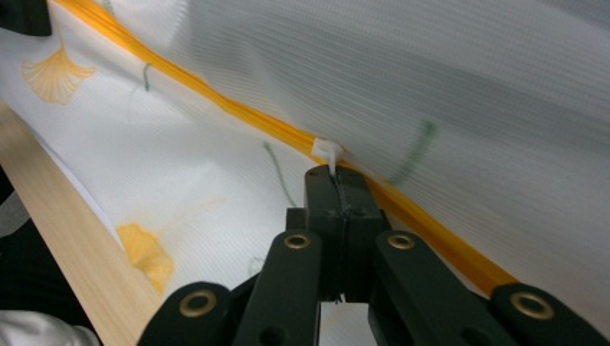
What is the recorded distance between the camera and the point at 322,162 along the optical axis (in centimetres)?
11.5

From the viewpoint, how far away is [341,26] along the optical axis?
83 mm

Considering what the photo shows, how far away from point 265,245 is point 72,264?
148mm

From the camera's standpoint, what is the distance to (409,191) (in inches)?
3.73

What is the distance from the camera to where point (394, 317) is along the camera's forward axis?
68mm

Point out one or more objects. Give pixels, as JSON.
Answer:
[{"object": "orange zipper", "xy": [216, 101]}]

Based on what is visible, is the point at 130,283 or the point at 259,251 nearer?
the point at 259,251

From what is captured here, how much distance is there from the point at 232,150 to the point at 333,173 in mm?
55

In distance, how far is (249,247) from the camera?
0.390 feet

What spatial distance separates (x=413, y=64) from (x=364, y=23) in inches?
0.65

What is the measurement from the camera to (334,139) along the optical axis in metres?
0.103

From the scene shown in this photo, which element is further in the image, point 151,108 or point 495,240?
point 151,108

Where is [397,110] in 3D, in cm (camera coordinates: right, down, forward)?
(2.6, -1.7, 8.6)

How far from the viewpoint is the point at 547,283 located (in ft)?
0.271

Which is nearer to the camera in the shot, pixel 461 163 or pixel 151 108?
pixel 461 163

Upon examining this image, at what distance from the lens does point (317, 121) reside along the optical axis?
0.337 ft

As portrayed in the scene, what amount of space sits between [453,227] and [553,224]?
0.076ft

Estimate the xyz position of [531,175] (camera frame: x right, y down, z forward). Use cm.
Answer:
(5.5, 0.0, 7.5)
